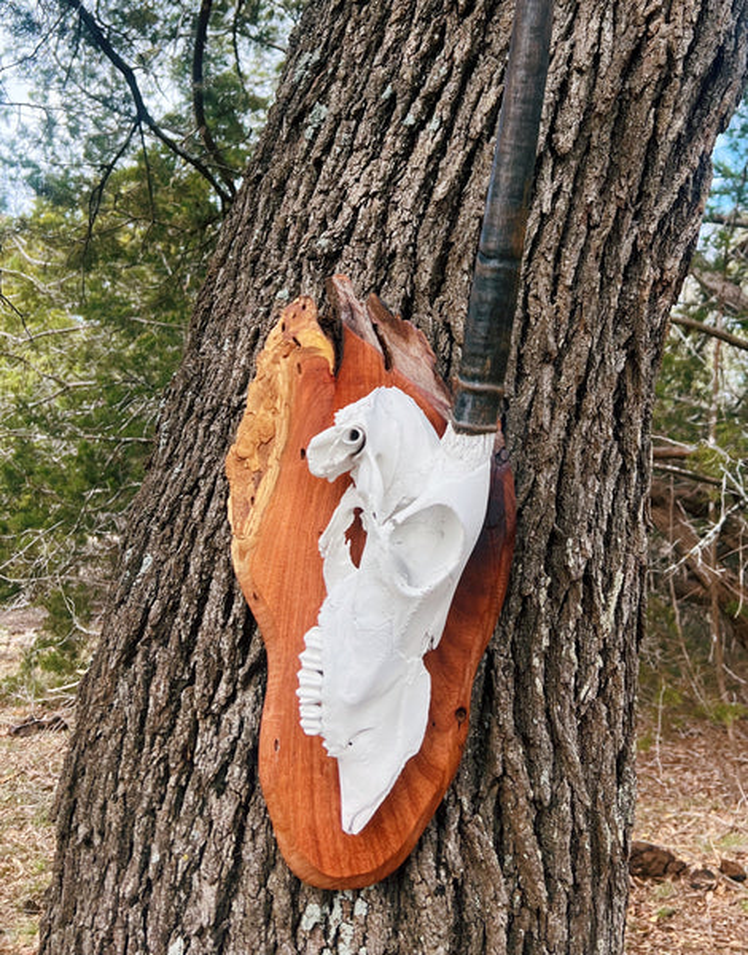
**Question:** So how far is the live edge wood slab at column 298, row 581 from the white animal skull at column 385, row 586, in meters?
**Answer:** About 0.084 m, straight-line.

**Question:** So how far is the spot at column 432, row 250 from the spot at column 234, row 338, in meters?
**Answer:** About 0.223 m, straight-line.

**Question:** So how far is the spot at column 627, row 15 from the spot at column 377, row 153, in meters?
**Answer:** About 0.271 m, straight-line.

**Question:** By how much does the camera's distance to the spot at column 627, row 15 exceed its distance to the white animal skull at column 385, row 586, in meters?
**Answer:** The spot at column 627, row 15 is farther by 0.177 m.

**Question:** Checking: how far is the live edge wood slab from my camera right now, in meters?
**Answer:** 1.009 m from the camera.

